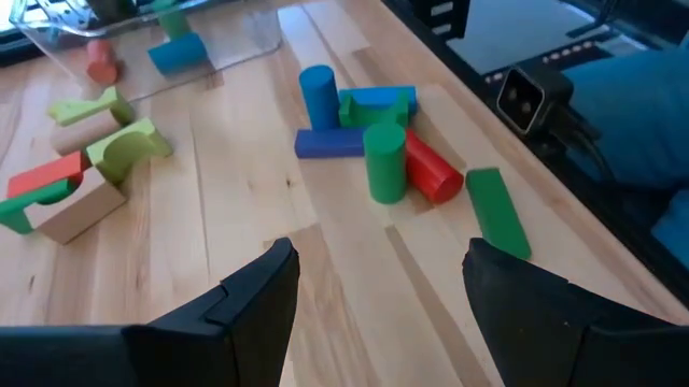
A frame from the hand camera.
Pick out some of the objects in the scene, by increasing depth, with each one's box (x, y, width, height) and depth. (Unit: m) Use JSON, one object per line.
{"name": "green cylinder block", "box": [363, 123, 44, 81], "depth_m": 0.232}
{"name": "green rectangular block", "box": [466, 168, 66, 92], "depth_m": 0.238}
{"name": "red cylinder block", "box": [406, 129, 58, 75], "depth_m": 0.254}
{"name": "green rectangular block", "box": [0, 178, 76, 56], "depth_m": 0.284}
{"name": "wooden arch block", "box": [25, 168, 101, 76], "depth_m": 0.289}
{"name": "blue rectangular block", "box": [294, 128, 71, 30], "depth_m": 0.302}
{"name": "red rectangular block", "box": [6, 150, 84, 48], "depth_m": 0.302}
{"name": "wooden arch block", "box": [338, 92, 71, 36], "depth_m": 0.311}
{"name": "wooden arch block", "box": [87, 118, 85, 66], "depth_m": 0.321}
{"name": "blue rectangular block", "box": [339, 85, 79, 30], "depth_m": 0.327}
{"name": "wooden cylinder block", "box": [51, 109, 70, 47], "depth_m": 0.337}
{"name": "wooden arch block", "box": [48, 86, 87, 41], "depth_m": 0.357}
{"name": "wooden cylinder block", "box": [86, 40, 32, 46], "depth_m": 0.359}
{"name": "green cylinder block", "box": [152, 0, 40, 41], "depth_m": 0.366}
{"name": "clear plastic bin", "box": [10, 0, 271, 100], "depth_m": 0.395}

